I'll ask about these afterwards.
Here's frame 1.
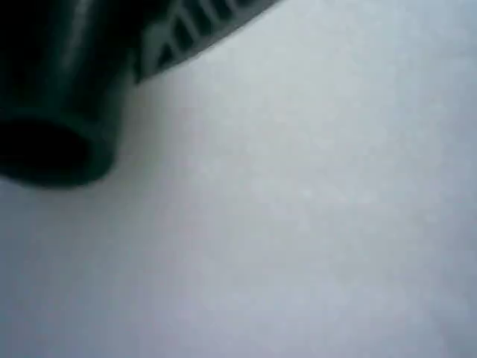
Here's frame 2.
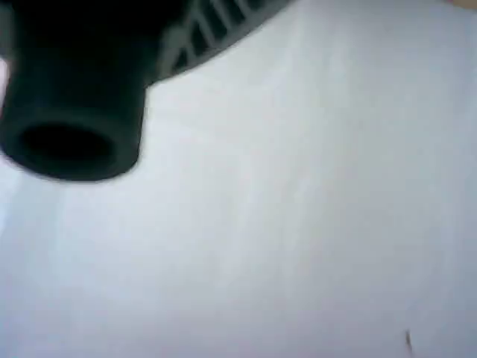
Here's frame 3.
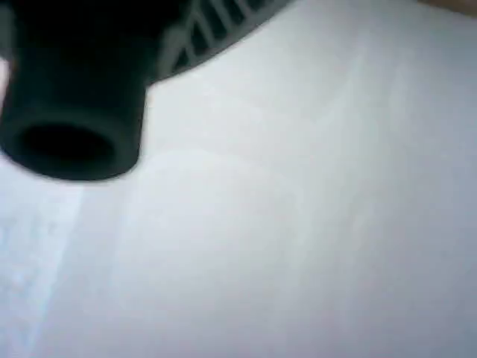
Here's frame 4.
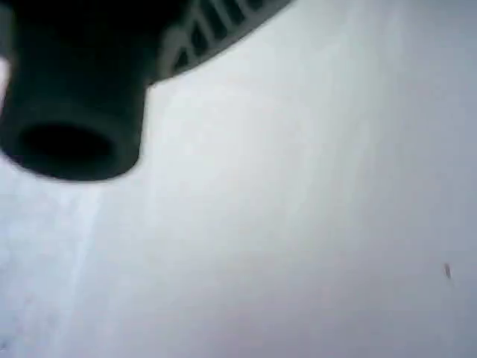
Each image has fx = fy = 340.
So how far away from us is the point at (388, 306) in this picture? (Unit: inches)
10.7
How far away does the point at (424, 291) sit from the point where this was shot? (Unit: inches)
10.8
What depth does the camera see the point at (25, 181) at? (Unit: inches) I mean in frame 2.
9.5
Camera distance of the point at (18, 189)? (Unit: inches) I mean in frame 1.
5.0
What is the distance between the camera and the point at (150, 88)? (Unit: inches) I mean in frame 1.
4.5
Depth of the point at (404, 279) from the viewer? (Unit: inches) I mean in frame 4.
10.8
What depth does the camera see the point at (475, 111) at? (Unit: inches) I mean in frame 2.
9.2
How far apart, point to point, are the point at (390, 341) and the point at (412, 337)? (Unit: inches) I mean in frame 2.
0.7
